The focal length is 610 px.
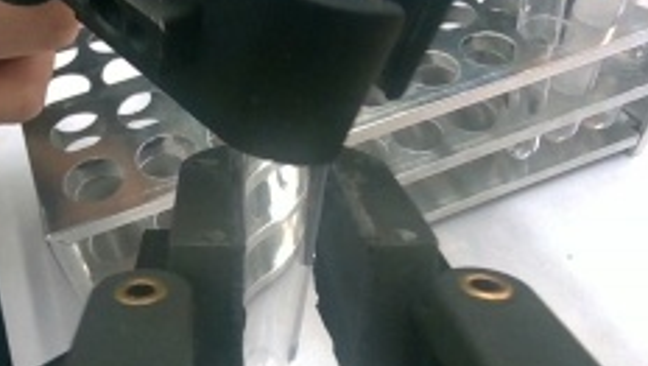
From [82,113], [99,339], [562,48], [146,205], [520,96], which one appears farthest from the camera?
[520,96]

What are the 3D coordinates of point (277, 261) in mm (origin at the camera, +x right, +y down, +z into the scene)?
(-7, 12, 92)

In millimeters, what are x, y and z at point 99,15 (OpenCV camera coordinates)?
(-28, -21, 73)

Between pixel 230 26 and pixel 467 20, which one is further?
pixel 467 20

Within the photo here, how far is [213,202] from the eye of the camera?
84mm

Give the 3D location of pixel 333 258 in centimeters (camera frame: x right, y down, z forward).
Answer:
(0.1, 1.1, 9.1)

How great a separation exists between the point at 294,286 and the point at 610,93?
0.647 ft

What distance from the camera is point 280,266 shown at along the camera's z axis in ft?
0.30

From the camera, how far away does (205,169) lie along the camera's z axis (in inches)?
3.68

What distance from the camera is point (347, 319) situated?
0.281ft

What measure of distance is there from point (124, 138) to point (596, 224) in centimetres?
19.0

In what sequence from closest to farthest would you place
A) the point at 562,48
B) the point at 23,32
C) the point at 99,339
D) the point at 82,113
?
the point at 99,339 → the point at 23,32 → the point at 82,113 → the point at 562,48

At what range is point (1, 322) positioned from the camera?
265 millimetres

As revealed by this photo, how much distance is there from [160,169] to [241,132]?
0.12m

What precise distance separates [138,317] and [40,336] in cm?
18.5

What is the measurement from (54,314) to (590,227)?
21.8 centimetres

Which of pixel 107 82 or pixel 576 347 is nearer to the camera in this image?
pixel 576 347

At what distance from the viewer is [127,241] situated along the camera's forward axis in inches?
7.80

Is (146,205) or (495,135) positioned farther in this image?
(495,135)

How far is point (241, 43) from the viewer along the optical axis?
2.48 inches

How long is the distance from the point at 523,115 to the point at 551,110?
0.01 m

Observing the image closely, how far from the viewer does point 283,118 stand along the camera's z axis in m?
0.07

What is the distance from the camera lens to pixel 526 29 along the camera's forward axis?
224 millimetres
